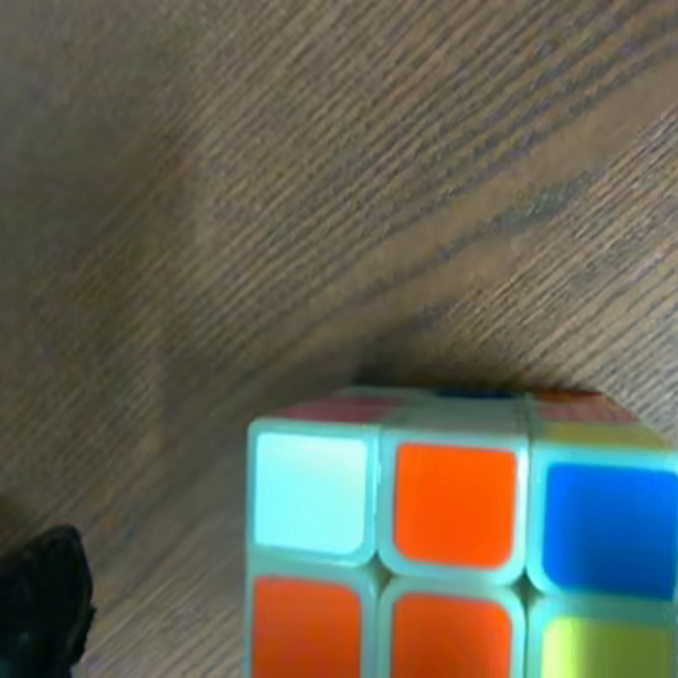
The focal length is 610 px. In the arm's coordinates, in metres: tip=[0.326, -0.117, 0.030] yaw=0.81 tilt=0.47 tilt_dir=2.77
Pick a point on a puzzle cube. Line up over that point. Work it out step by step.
Puzzle cube: pixel (451, 624)
Where the gripper would land: (383, 561)
Gap right in the image ≈ 0.012 m
Gap up in the image ≈ -0.001 m
Image right, in the arm's axes = (cos(yaw), sin(yaw)) = (cos(0.81), sin(0.81)) = (0.689, 0.724)
Image up, in the arm's axes = (-sin(yaw), cos(yaw)) = (-0.724, 0.689)
Move = gap right × image right + gap up × image up = 0.012 × (0.689, 0.724) + (-0.001) × (-0.724, 0.689) = (0.009, 0.008) m
New position = tip + move = (0.326, -0.117) + (0.009, 0.008) = (0.335, -0.109) m
Length of the move = √(0.009² + 0.008²) = 0.012 m
Already lined up (within 0.02 m)? 0.012 < 0.02, so yes
